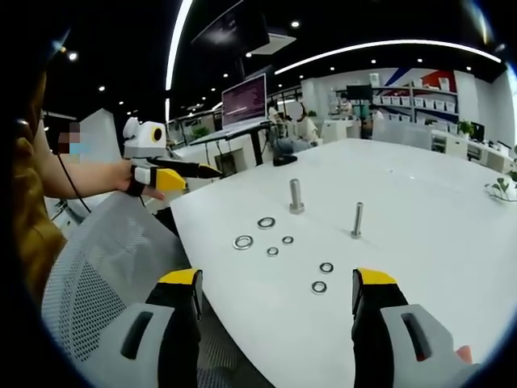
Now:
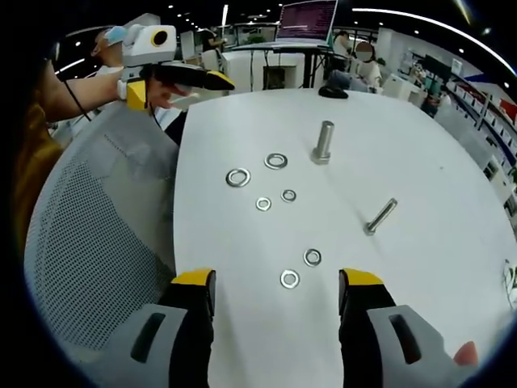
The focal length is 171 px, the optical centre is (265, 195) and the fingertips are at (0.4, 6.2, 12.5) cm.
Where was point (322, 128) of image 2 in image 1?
[291, 186]
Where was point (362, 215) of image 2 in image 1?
[345, 229]
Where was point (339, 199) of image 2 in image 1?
[324, 227]
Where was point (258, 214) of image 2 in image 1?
[271, 259]
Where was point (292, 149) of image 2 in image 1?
[274, 210]
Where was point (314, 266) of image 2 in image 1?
[329, 273]
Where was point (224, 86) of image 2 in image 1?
[213, 174]
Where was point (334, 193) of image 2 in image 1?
[319, 226]
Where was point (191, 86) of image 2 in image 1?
[185, 177]
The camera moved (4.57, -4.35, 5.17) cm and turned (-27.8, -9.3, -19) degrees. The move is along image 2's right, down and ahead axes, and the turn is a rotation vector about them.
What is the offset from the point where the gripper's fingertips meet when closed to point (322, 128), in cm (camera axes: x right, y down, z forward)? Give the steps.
Same point in image 1: (291, 186)
Lens distortion: too large to triangulate
Depth by eye ≈ 21.3 cm
Right of the camera ≈ 7.8 cm
Down from the camera ≈ -9.3 cm
Offset = (right, down, depth) − fingertips = (7.8, -9.3, 21.3) − (0.4, 6.2, 12.5) = (7.4, -15.5, 8.8) cm
Would the fingertips close on that exact spot? no
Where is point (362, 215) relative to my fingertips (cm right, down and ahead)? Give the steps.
Same point in image 1: (345, 229)
Lens distortion: too large to triangulate
Depth by eye ≈ 19.5 cm
Right of the camera ≈ 12.5 cm
Down from the camera ≈ 2.6 cm
Offset = (right, down, depth) − fingertips = (12.5, 2.6, 19.5) − (0.4, 6.2, 12.5) = (12.1, -3.6, 7.0) cm
Would the fingertips close on that exact spot? no
